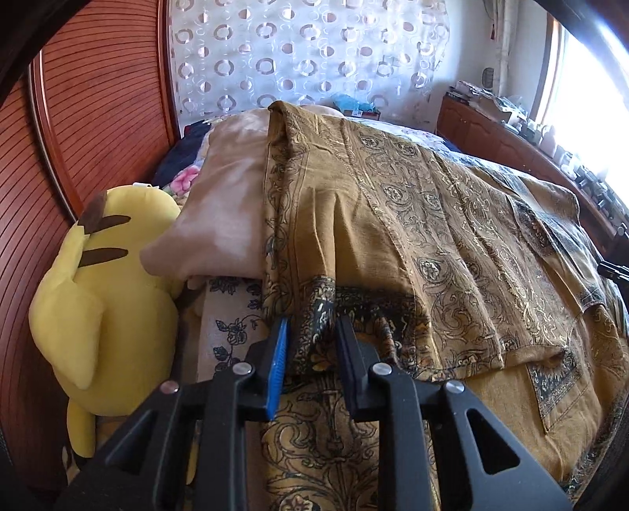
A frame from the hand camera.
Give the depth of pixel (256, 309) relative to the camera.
5.2 inches.
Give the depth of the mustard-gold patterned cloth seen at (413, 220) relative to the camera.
7.0 inches.
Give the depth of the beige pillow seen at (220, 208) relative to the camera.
5.8 inches.
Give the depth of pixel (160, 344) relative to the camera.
10.2 inches.
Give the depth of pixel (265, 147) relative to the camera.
7.6 inches.
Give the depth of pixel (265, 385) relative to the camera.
2.7 inches.
